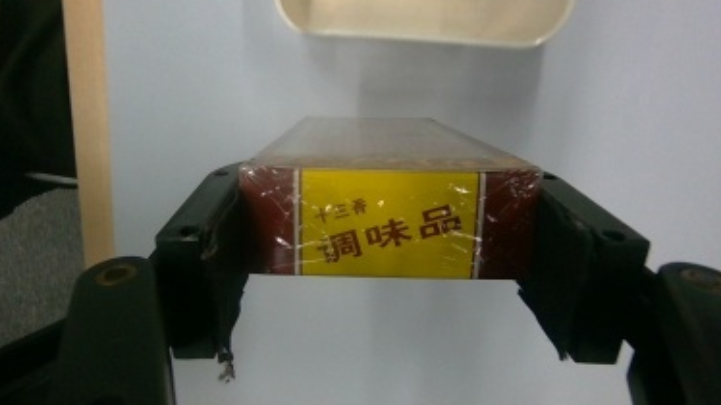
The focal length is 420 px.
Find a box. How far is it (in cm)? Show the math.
Position in the image: (384, 197)
Edges: (241, 194), (534, 201)
Span in the image = √((534 − 241)² + (201 − 194)²) = 293 px
Actual span ≈ 5.2 cm
Depth = focal length × actual span / span in the image = 420 × 5.2 / 293 = 7.5 cm
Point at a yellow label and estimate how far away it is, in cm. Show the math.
Position in the image: (386, 222)
Edges: (298, 221), (474, 225)
Span in the image = √((474 − 298)² + (225 − 221)²) = 176 px
Actual span ≈ 3.1 cm
Depth = focal length × actual span / span in the image = 420 × 3.1 / 176 = 7.4 cm
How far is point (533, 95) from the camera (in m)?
0.292
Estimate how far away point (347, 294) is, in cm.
32.2
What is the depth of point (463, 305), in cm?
32.6
